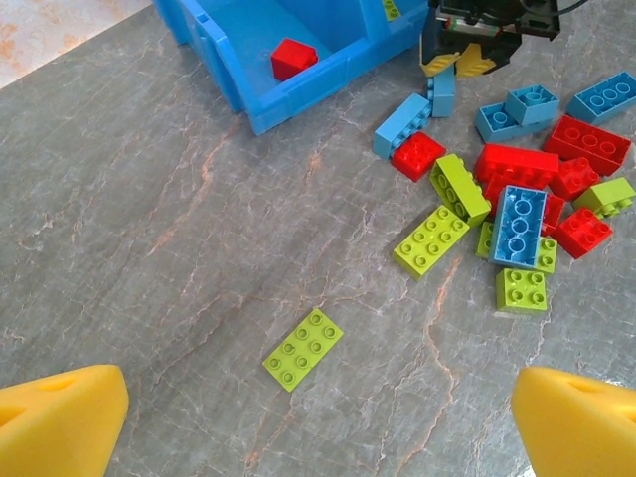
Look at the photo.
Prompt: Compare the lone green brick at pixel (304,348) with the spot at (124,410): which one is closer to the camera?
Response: spot at (124,410)

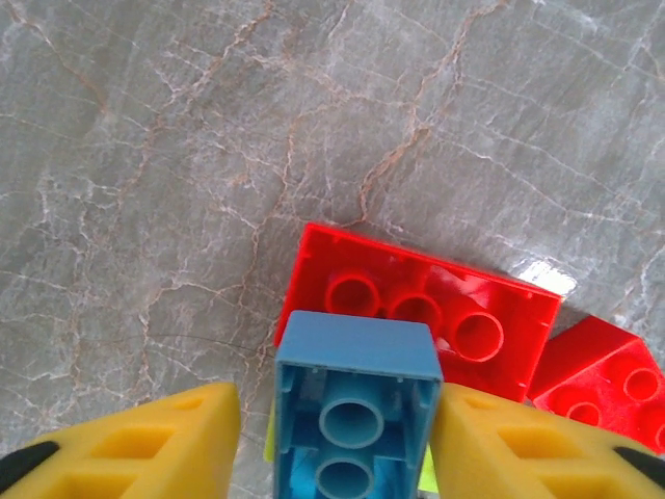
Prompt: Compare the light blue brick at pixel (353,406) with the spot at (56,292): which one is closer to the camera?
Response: light blue brick at pixel (353,406)

